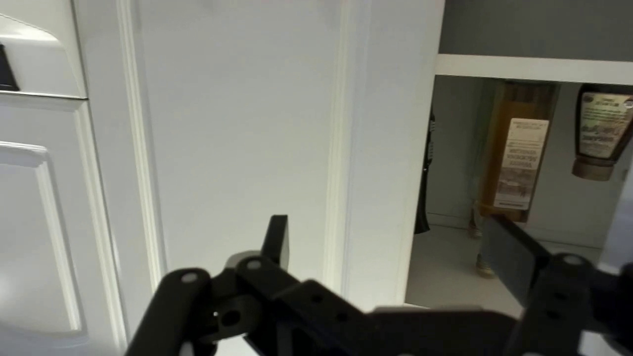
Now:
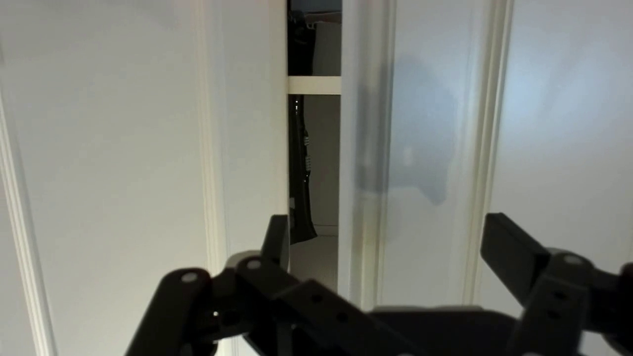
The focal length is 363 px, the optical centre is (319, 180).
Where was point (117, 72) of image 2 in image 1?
[250, 44]
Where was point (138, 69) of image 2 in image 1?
[272, 41]
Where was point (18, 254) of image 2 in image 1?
[141, 218]
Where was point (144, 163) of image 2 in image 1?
[268, 142]
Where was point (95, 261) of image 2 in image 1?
[211, 234]
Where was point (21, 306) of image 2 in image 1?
[141, 266]
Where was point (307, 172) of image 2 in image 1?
[429, 160]
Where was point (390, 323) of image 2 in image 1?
on the gripper
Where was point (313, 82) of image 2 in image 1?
[464, 61]
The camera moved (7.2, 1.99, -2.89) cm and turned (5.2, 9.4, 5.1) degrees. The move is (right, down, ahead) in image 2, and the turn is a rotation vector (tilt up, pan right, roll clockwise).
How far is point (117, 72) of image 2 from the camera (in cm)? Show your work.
In image 1: (250, 44)
Lens distortion: small
Without the rotation = (250, 44) rotated by (-5.2, -9.4, -5.1) degrees = (178, 84)
Disparity in x = 178 - 117 = 61 px
Pixels from centre = 178 - 319 = -141 px
Depth = (focal length · move right - pixels from centre · move ahead) / disparity = (363 · 7.2 - (-141) · (-2.89)) / 61 = (2613.6 - 407.49) / 61 = 2206.11 / 61 = 36.2 cm
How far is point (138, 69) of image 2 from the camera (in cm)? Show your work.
In image 1: (272, 41)
Lens distortion: small
Without the rotation = (272, 41) rotated by (-5.2, -9.4, -5.1) degrees = (201, 81)
Disparity in x = 201 - 138 = 63 px
Pixels from centre = 201 - 319 = -118 px
Depth = (focal length · move right - pixels from centre · move ahead) / disparity = (363 · 7.2 - (-118) · (-2.89)) / 63 = (2613.6 - 341.02) / 63 = 2272.58 / 63 = 36.1 cm
